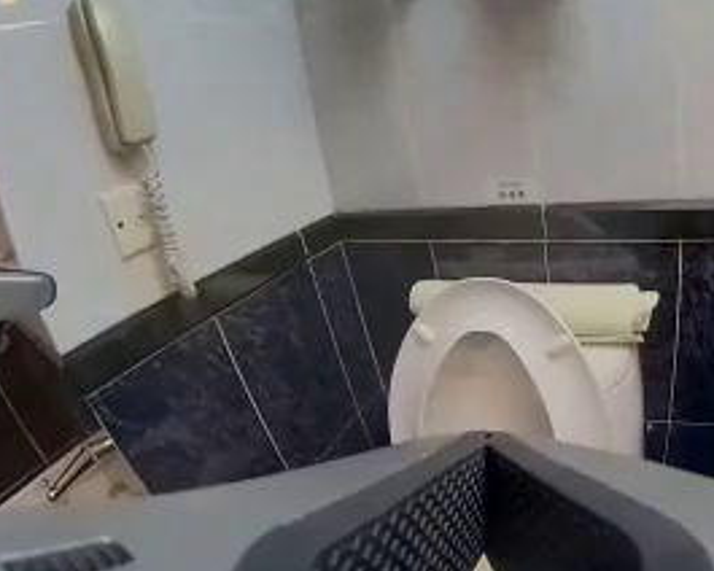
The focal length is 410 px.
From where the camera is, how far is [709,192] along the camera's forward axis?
1.448ft

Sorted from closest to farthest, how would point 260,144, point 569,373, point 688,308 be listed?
point 569,373 → point 688,308 → point 260,144

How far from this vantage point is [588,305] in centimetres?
57.0

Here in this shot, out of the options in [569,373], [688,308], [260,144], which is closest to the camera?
[569,373]

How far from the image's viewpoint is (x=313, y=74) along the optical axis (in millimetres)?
786

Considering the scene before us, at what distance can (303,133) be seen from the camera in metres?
0.818

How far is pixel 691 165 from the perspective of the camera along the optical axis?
1.454ft

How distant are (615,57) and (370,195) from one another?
0.532 m

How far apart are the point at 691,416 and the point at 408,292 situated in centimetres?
64.9

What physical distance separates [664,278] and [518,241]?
0.868 ft

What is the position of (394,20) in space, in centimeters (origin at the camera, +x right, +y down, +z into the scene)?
(4.2, -46.1, 62.9)

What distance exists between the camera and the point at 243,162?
0.724m

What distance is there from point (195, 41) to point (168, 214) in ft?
0.921

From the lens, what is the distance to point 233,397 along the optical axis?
0.743 meters

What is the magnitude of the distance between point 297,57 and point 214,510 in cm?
86.7

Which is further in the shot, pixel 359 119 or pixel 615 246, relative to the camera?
pixel 359 119

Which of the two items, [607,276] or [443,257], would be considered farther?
[443,257]

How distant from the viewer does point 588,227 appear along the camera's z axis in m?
0.585

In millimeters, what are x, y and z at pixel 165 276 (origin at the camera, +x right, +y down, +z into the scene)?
(-290, -9, 632)

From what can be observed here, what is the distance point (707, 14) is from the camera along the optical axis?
1.102ft

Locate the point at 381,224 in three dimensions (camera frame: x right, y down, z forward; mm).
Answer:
(47, -124, 846)

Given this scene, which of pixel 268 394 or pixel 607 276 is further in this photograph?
pixel 268 394

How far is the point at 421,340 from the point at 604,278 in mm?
333
